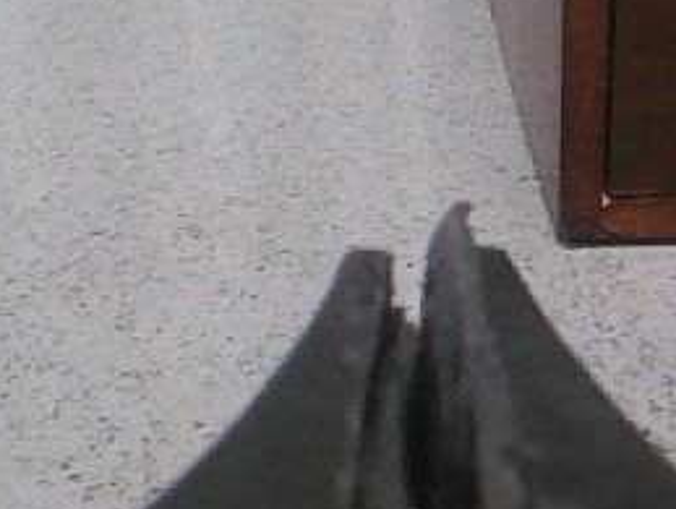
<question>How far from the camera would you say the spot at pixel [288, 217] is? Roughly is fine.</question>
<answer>Around 38 cm.</answer>
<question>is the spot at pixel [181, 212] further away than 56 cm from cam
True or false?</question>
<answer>false</answer>
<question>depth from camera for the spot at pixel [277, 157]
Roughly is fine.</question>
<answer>About 42 cm from the camera.</answer>
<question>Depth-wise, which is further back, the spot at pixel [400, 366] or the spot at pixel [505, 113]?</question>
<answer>The spot at pixel [505, 113] is farther.</answer>
